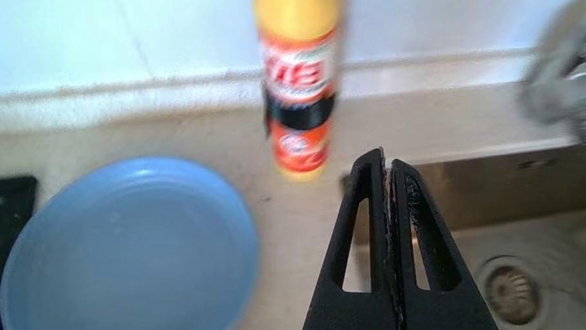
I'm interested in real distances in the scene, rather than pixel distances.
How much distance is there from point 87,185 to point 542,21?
1.681 ft

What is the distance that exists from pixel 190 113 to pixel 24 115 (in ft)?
0.540

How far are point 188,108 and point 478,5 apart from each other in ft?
1.092

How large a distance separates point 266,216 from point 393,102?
209mm

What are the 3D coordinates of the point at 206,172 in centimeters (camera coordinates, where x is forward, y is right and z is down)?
(43.7, -8.5, 0.8)

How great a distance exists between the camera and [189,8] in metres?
0.405

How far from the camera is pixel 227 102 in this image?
492 millimetres

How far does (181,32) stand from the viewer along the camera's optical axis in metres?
0.423

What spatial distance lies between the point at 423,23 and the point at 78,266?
412 millimetres

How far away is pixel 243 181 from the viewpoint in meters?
0.446

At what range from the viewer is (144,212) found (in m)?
0.428

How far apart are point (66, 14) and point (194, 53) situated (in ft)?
0.365

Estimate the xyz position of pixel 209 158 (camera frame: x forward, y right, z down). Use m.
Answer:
(0.464, -0.087, -0.006)

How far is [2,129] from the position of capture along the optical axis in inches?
18.97

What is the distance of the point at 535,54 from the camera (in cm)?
48.4

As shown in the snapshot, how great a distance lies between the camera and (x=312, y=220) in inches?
16.37

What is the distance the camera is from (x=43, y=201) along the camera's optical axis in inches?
17.33

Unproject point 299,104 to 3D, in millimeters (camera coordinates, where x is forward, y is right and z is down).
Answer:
(335, 7, -47)
